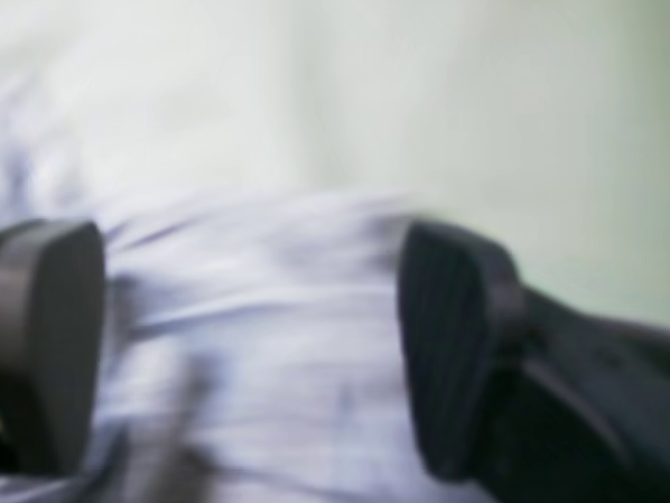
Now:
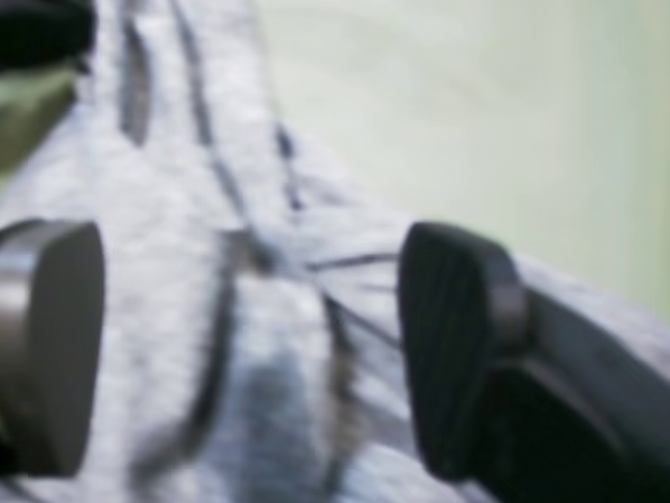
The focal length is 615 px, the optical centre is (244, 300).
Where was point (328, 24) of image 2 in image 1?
[112, 97]
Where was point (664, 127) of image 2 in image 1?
[322, 57]
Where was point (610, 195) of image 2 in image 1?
[295, 120]
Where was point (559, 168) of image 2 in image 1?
[262, 118]
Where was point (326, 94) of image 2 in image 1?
[118, 143]
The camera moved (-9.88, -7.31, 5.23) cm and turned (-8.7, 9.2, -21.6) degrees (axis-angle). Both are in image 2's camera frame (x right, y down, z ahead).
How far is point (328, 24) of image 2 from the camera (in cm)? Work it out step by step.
Same point in image 1: (112, 97)
Lens distortion: small
With the camera's turn undone = (112, 97) rotated by (8.7, -9.2, 21.6) degrees = (107, -81)
Disparity in x = 107 - 328 = -221 px
Pixels from centre = 107 - 244 = -137 px
Depth = (focal length * move right - pixels from centre * move ahead) / disparity = (615 * (-9.88) - (-137) * 5.23) / (-221) = (-6076.2 - (-716.51)) / (-221) = -5359.69 / (-221) = 24.3 cm
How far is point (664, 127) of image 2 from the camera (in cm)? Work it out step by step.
Same point in image 1: (322, 57)
Lens distortion: small
With the camera's turn undone = (322, 57) rotated by (8.7, -9.2, 21.6) degrees = (333, -20)
Disparity in x = 333 - 664 = -331 px
Pixels from centre = 333 - 244 = 89 px
Depth = (focal length * move right - pixels from centre * move ahead) / disparity = (615 * (-9.88) - 89 * 5.23) / (-331) = (-6076.2 - 465.47) / (-331) = -6541.67 / (-331) = 19.8 cm
